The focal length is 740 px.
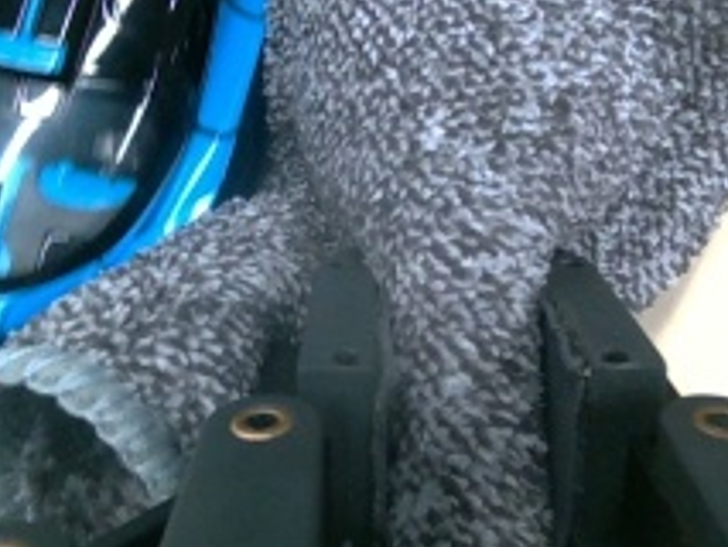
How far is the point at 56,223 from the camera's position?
0.354ft

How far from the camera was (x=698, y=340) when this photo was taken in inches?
5.53

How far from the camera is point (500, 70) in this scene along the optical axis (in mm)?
90

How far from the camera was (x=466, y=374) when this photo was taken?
83 mm

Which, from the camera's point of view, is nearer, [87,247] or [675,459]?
[675,459]

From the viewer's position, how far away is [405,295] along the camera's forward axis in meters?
0.09

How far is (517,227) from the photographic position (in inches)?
3.47

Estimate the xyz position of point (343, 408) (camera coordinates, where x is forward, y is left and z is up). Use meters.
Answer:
(0.073, 0.002, -0.013)

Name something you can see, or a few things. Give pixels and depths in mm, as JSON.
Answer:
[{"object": "sleek car", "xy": [1, 138], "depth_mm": 107}]

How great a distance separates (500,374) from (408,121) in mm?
32

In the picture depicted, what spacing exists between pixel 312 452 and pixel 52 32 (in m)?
0.08

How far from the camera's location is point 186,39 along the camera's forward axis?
117mm

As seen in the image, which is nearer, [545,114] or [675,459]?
[675,459]

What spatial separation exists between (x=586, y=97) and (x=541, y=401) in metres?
0.04

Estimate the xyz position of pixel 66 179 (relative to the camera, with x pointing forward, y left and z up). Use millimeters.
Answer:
(109, 43, 14)

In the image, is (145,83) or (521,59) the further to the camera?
(145,83)

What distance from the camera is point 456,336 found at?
84 mm
